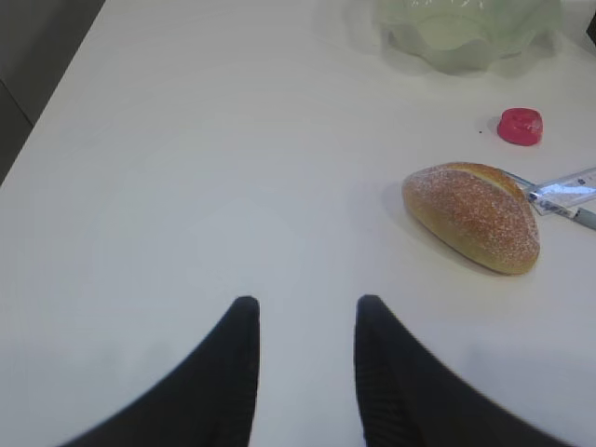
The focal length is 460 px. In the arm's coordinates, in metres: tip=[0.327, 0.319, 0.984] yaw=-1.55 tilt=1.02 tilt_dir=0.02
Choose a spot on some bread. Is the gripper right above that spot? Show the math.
Bread: pixel (467, 202)
Spot straight below the gripper: below the picture
Offset right in the picture ≈ 0.122 m
Offset up in the picture ≈ 0.165 m
Picture right, in the arm's axes = (cos(yaw), sin(yaw)) = (cos(-1.55), sin(-1.55)) = (0.021, -1.000)
Picture up, in the arm's axes = (-sin(yaw), cos(yaw)) = (1.000, 0.021)
Move = offset right × picture right + offset up × picture up = 0.122 × (0.021, -1.000) + 0.165 × (1.000, 0.021) = (0.168, -0.119) m
New position = tip + move = (0.327, 0.319) + (0.168, -0.119) = (0.495, 0.200) m
Length of the move = √(0.168² + (-0.119)²) = 0.206 m
Lined up (within 0.02 m)? 0.206 ≥ 0.02, so no
